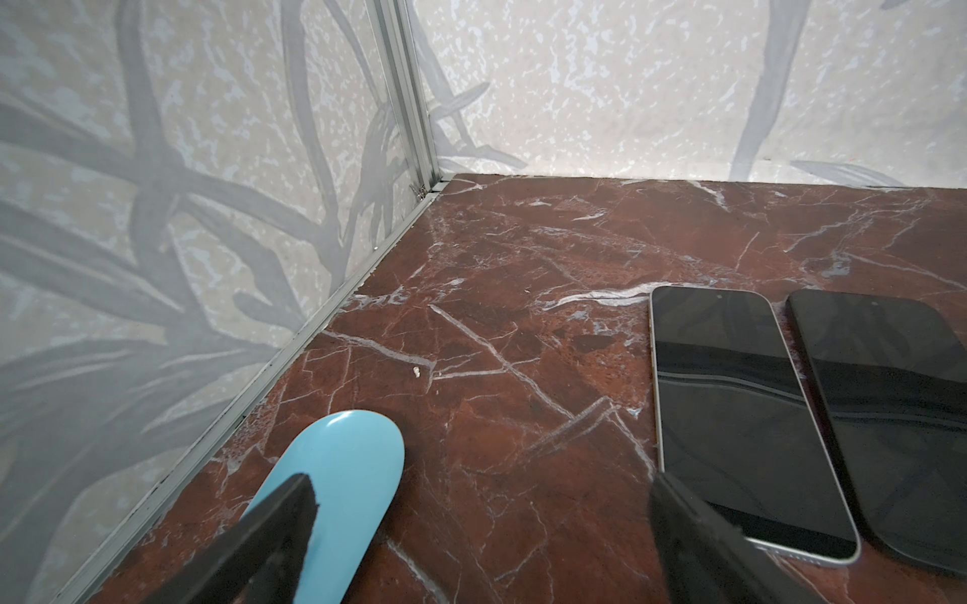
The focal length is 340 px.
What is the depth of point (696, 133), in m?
0.371
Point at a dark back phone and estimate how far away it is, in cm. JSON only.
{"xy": [740, 443], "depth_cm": 16.8}
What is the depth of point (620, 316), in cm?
24.4
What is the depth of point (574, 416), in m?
0.197
